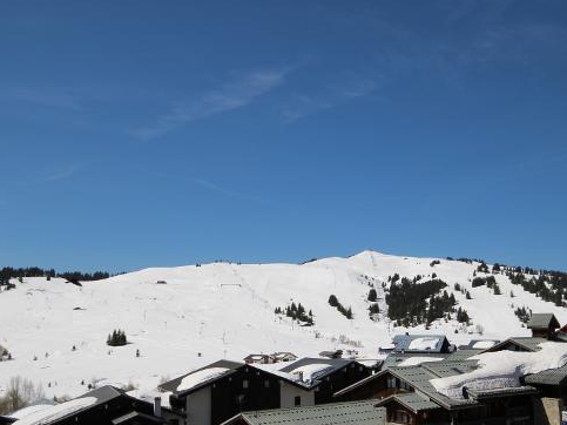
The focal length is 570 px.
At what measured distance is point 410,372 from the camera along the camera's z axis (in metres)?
36.0

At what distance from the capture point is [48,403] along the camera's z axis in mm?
45183

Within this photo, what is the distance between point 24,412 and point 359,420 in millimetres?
25997

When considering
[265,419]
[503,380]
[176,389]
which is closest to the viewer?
[265,419]

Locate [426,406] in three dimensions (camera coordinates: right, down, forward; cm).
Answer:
(815, 1107, 3222)

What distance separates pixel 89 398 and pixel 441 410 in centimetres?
2249

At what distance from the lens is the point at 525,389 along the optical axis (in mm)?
35955

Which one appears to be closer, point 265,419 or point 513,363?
point 265,419

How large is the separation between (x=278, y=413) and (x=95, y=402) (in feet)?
42.8

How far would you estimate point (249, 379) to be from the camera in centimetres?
4360

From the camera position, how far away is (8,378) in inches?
2641

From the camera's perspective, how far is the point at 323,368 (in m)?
48.9

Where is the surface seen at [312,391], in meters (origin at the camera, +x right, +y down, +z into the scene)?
(2.39, 14.60, 46.03)

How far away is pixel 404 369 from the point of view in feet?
119

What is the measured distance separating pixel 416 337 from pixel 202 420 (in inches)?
1431

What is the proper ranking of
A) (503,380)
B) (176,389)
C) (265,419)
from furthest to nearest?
1. (176,389)
2. (503,380)
3. (265,419)

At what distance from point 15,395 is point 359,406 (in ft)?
131

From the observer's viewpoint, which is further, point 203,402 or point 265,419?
point 203,402

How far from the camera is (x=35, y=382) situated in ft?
212

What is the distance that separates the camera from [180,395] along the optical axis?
40.6 meters

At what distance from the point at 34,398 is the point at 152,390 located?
47.2 feet

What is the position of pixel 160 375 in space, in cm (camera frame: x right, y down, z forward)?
(-1489, 1967, 6816)
